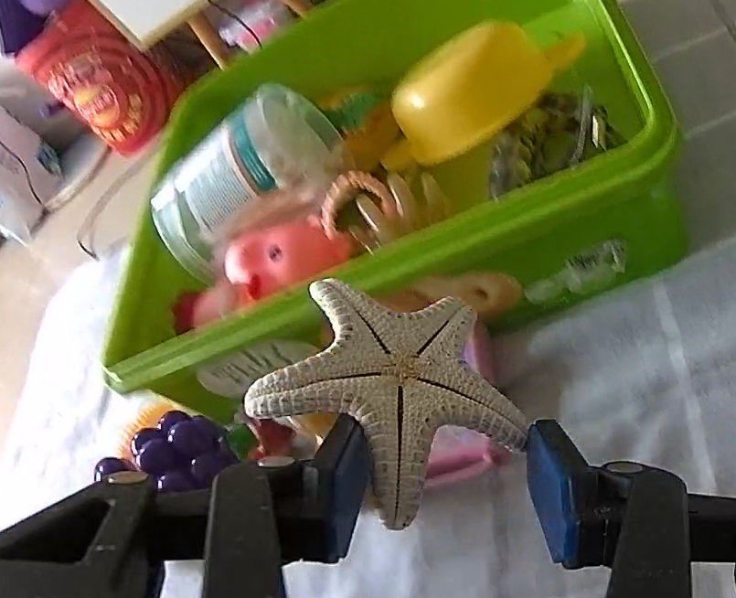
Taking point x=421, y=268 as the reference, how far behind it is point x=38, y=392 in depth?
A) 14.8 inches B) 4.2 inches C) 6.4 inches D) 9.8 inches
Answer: D)
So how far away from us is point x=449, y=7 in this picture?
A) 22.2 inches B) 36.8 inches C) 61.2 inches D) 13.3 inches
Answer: D)
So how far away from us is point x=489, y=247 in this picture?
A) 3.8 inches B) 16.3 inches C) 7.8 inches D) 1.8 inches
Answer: C)
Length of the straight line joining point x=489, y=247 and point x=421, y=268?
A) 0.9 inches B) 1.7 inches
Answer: A)
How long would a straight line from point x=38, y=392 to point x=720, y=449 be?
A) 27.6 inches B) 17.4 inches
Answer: B)
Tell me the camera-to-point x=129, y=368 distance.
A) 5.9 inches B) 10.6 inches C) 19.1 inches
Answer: B)
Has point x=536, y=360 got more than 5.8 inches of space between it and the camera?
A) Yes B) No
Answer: A)
